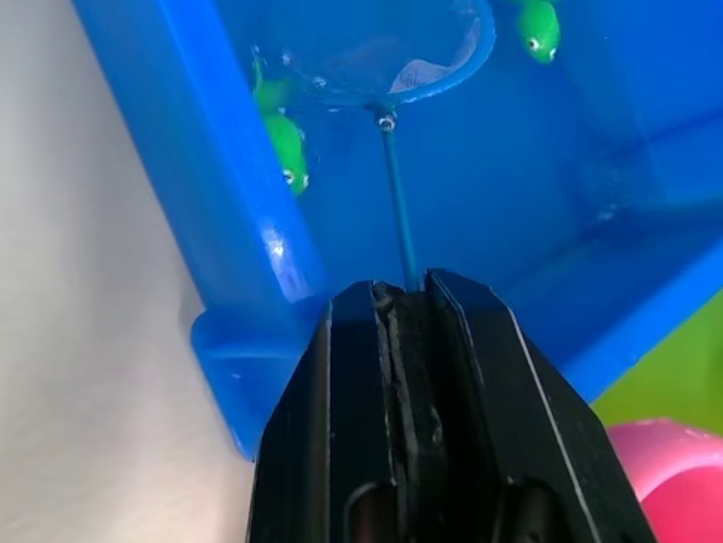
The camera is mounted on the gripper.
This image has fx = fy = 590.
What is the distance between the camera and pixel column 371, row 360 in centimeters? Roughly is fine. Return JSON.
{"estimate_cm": 7}

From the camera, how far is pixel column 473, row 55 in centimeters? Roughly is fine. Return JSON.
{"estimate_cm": 18}

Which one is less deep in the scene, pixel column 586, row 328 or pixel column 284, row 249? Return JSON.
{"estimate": "pixel column 284, row 249"}

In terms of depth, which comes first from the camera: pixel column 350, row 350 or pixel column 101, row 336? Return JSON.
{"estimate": "pixel column 350, row 350"}

